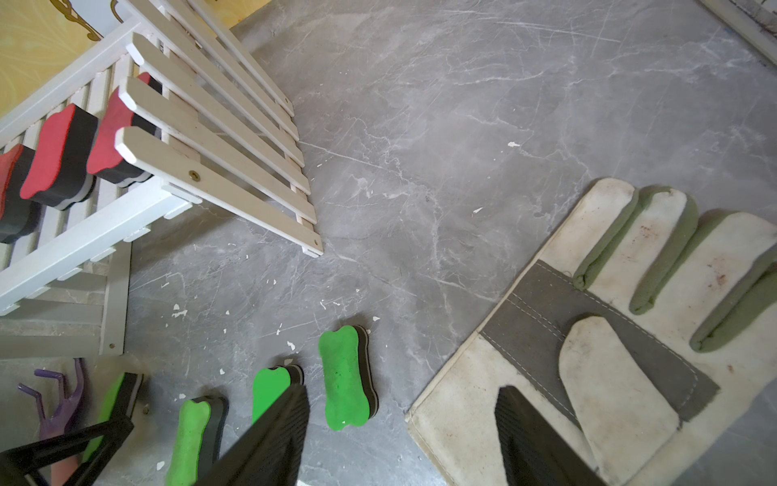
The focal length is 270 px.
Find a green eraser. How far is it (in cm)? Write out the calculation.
Location: (352, 399)
Endpoints: (324, 381), (370, 373)
Span in pixels = √((370 - 324)² + (381 - 373)²) = 47 px
True span ≈ 3.8 cm
Distance = focal length · true span / span in pixels = 270 · 3.8 / 47 = 21.8 cm
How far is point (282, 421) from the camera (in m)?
0.082
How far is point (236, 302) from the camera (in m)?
0.300
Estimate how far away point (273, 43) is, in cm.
41.4
